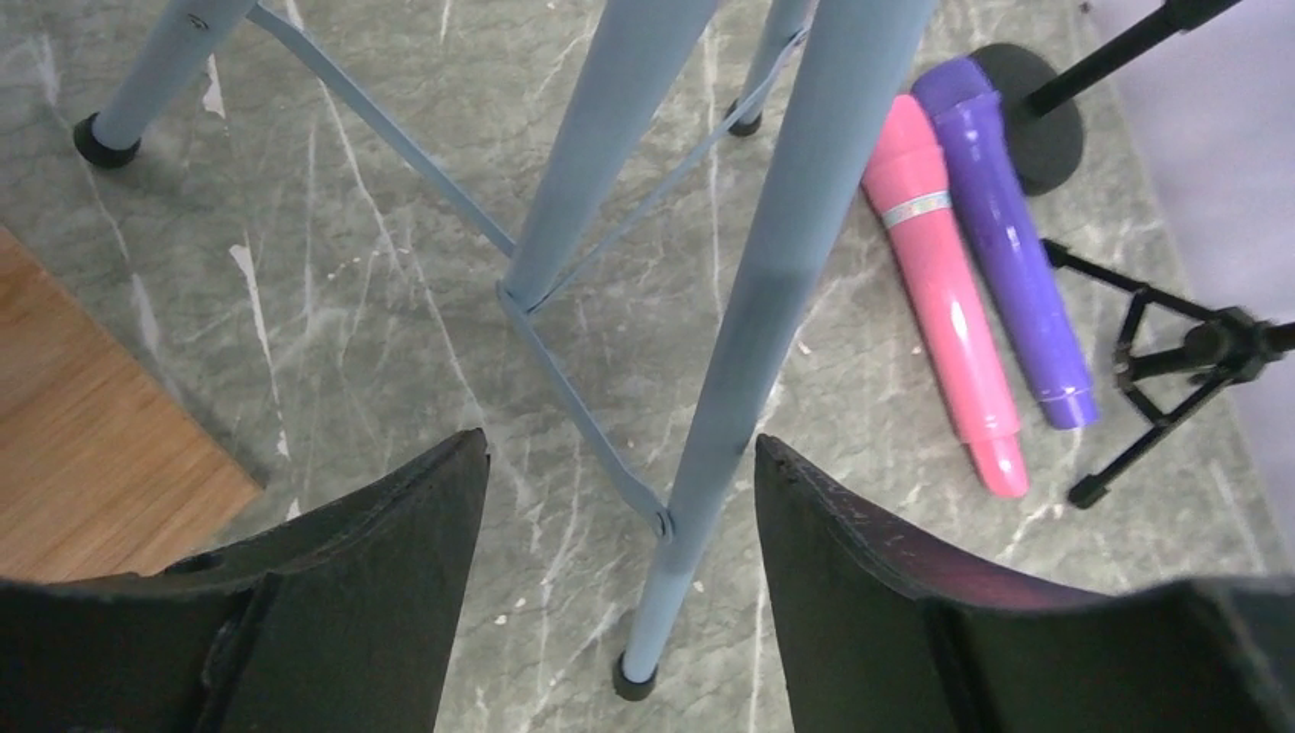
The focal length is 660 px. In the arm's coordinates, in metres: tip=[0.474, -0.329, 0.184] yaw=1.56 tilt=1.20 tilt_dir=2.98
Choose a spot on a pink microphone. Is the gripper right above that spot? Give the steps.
Pink microphone: pixel (906, 176)
Where the gripper would land: (507, 504)
Offset right in the image ≈ 0.201 m
Offset up in the image ≈ 0.183 m
Image right, in the arm's axes = (cos(yaw), sin(yaw)) = (cos(1.56), sin(1.56)) = (0.011, 1.000)
Image up, in the arm's axes = (-sin(yaw), cos(yaw)) = (-1.000, 0.011)
Move = offset right * image right + offset up * image up = 0.201 * (0.011, 1.000) + 0.183 * (-1.000, 0.011) = (-0.181, 0.203) m
Target = tip + move = (0.474, -0.329) + (-0.181, 0.203) = (0.293, -0.126) m
Length of the move = sqrt((-0.181)^2 + 0.203^2) = 0.272 m
Lined up (within 0.02 m)? 0.272 >= 0.02, so no
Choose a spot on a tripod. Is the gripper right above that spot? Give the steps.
Tripod: pixel (1234, 344)
Where the gripper would land: (507, 504)
Offset right in the image ≈ 0.369 m
Offset up in the image ≈ 0.091 m
Image right, in the arm's axes = (cos(yaw), sin(yaw)) = (cos(1.56), sin(1.56)) = (0.011, 1.000)
Image up, in the arm's axes = (-sin(yaw), cos(yaw)) = (-1.000, 0.011)
Move = offset right * image right + offset up * image up = 0.369 * (0.011, 1.000) + 0.091 * (-1.000, 0.011) = (-0.087, 0.370) m
Target = tip + move = (0.474, -0.329) + (-0.087, 0.370) = (0.387, 0.041) m
Length of the move = sqrt((-0.087)^2 + 0.370^2) = 0.380 m
Lined up (within 0.02 m)? 0.380 >= 0.02, so no
